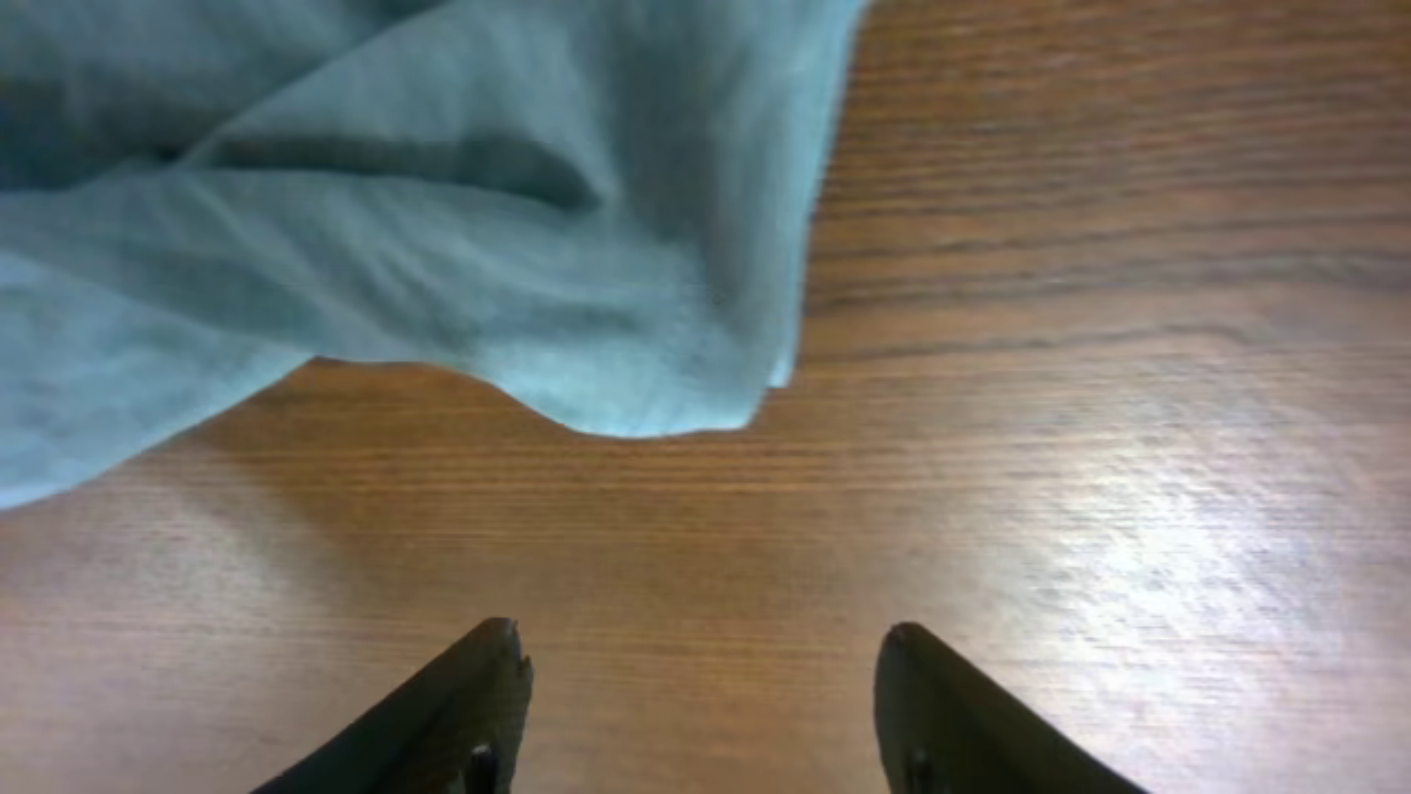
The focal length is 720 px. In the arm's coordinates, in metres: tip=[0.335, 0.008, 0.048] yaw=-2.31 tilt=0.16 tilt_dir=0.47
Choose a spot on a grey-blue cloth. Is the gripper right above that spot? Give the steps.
Grey-blue cloth: at (477, 186)
Spot straight below the gripper: (741, 460)
Gap right in the picture ≈ -0.050 m
Gap up in the picture ≈ 0.055 m
Picture right, in the arm's axes = (cos(yaw), sin(yaw)) = (cos(-2.31), sin(-2.31)) = (-0.674, -0.739)
Picture up, in the arm's axes = (-sin(yaw), cos(yaw)) = (0.739, -0.674)
Move = gap right * picture right + gap up * picture up = -0.050 * (-0.674, -0.739) + 0.055 * (0.739, -0.674) = (0.074, 0.000) m
Goal = tip + move = (0.335, 0.008) + (0.074, 0.000) = (0.409, 0.008) m
Length of the move = sqrt(0.074^2 + 0.000^2) = 0.074 m
Lined up (within 0.02 m)? 0.074 >= 0.02, so no
